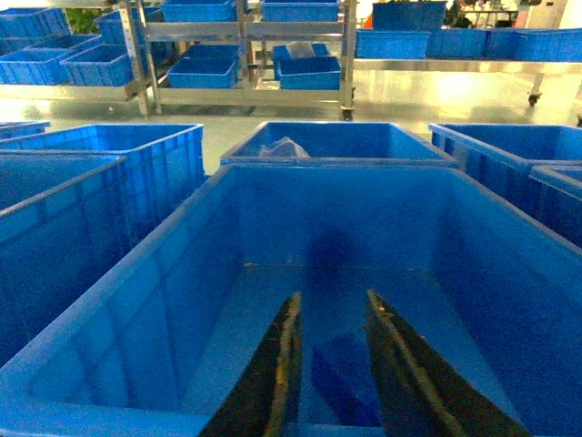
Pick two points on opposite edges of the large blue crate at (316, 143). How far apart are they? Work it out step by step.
Actual span ≈ 34.0 cm
Edge pixels: (240, 143), (430, 144)
Span in pixels = √((430 - 240)² + (144 - 143)²) = 190 px
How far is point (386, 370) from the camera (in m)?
0.083
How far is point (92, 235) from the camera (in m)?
0.471
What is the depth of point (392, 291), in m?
0.495
